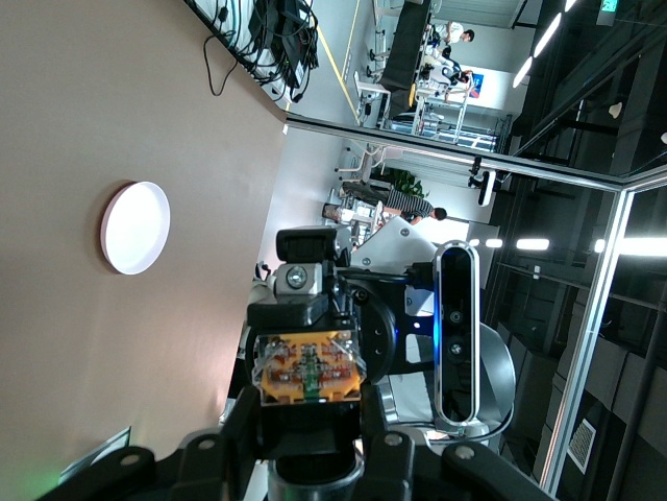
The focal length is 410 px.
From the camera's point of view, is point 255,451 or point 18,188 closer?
point 255,451

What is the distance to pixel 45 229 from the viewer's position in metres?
0.602

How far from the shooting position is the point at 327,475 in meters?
0.140

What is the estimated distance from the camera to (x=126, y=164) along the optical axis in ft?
2.428

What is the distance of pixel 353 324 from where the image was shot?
154mm

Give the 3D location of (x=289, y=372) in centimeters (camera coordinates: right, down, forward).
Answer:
(-1.7, 4.1, 14.2)

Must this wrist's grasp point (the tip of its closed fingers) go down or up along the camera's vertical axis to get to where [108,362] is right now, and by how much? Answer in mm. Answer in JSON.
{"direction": "down", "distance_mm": 157}

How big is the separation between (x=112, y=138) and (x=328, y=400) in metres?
0.715

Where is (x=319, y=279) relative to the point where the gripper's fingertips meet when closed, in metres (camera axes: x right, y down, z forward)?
(0.003, -0.052, 0.006)

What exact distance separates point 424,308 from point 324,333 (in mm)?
157

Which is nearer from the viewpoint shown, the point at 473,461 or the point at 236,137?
the point at 473,461

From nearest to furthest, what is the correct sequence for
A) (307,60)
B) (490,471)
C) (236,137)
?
(490,471)
(236,137)
(307,60)

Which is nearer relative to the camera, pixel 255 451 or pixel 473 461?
pixel 473 461

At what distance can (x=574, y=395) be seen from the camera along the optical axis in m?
1.387

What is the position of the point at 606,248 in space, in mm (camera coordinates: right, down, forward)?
(892, -20, 1327)

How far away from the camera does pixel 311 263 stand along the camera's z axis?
0.172 metres

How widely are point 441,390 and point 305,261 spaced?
145 millimetres

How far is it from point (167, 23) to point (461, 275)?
78.3 cm

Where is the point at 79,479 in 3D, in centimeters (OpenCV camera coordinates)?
(-6.4, 5.6, 10.0)

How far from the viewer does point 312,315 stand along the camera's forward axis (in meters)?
0.154

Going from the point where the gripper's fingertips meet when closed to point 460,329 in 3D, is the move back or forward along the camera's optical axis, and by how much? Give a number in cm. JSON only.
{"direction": "forward", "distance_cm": 10.2}

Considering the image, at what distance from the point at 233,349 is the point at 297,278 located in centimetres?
143.4

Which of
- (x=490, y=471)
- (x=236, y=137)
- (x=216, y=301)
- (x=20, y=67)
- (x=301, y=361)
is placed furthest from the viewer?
(x=216, y=301)

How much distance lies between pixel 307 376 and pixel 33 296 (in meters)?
0.648

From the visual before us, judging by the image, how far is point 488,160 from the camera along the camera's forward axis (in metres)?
1.339

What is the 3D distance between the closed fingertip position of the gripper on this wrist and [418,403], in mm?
163

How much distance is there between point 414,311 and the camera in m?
0.282
